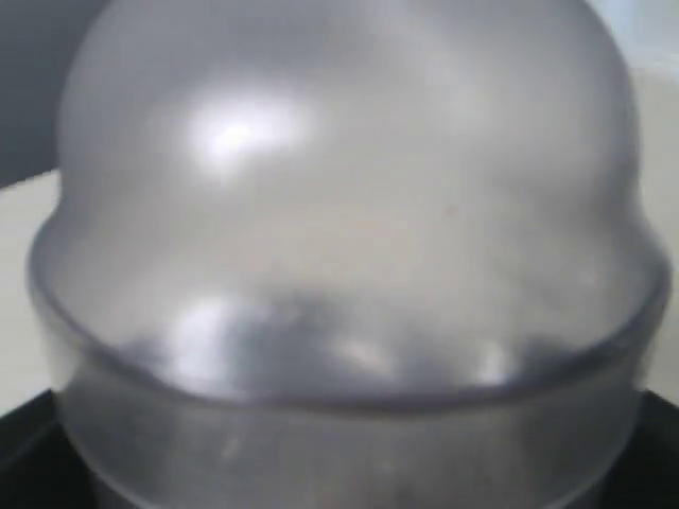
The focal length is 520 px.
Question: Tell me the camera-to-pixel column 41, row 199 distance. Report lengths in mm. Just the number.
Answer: 509

